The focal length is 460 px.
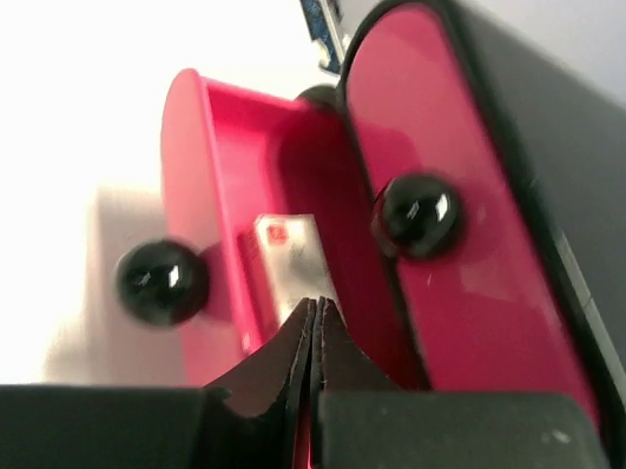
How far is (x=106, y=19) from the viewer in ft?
1.02

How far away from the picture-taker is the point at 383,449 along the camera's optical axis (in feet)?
0.10

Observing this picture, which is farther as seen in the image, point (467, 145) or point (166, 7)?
point (166, 7)

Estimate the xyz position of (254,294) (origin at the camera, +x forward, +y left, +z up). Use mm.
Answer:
(187, 24, -24)

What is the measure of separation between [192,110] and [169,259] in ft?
0.22

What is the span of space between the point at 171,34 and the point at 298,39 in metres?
0.14

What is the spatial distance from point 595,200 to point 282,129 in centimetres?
13.8

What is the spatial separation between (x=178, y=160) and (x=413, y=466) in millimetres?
176

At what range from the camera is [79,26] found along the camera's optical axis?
0.30 meters

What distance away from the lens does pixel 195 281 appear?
0.15 m

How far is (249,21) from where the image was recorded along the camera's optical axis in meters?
0.40

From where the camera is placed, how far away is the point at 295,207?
0.22 m

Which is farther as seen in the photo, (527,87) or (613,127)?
(613,127)

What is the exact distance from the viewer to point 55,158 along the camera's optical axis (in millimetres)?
249

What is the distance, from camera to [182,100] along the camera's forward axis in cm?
19.1

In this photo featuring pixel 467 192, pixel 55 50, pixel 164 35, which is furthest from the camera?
pixel 164 35

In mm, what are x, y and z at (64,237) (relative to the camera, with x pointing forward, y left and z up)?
(233, 123, -2)

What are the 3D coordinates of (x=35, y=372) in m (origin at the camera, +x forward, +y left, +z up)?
(0.200, 0.119, -0.060)

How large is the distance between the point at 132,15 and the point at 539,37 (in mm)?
294

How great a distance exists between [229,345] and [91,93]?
20.8 centimetres

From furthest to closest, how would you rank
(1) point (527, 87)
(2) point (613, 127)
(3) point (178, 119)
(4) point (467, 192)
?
(2) point (613, 127) → (3) point (178, 119) → (1) point (527, 87) → (4) point (467, 192)

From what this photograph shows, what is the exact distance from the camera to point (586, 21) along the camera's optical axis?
318 mm

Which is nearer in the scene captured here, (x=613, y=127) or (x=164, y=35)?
(x=613, y=127)
